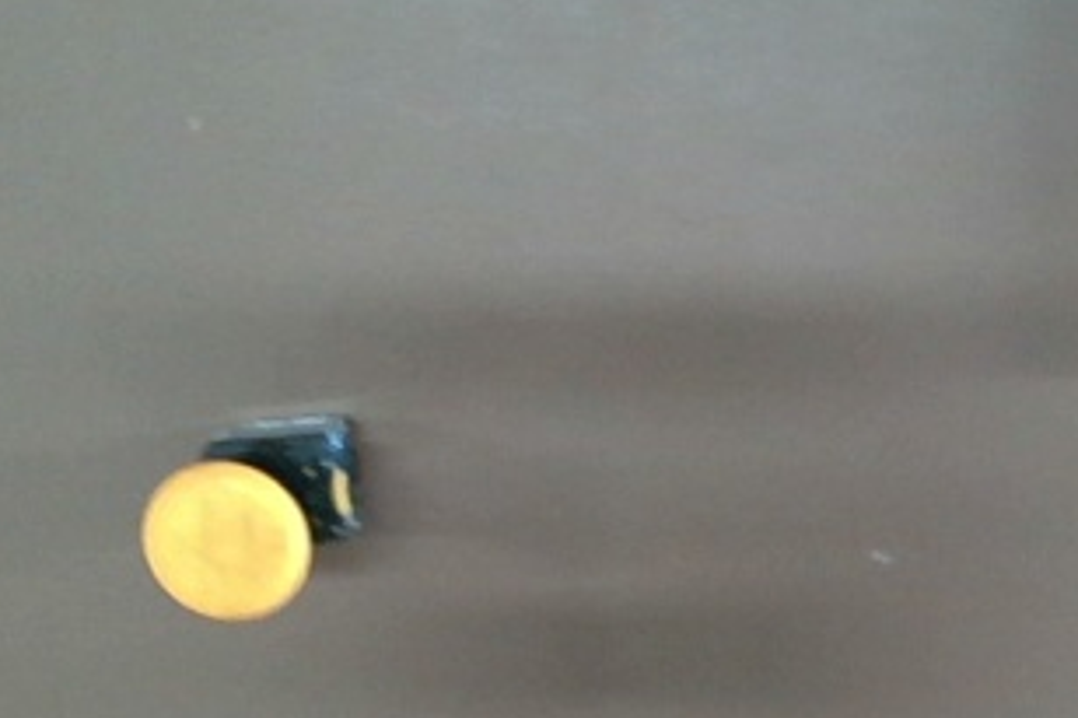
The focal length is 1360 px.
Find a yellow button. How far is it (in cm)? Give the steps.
Position in the image: (225, 530)
Endpoints: (145, 539), (309, 539)
Size in pixels = 309 - 145 = 164 px
True size: about 3.9 cm
Depth = focal length * true size / size in pixels = 1360 * 3.9 / 164 = 32.3 cm
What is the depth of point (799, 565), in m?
0.41
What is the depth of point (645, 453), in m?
0.40
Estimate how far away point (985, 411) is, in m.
0.40
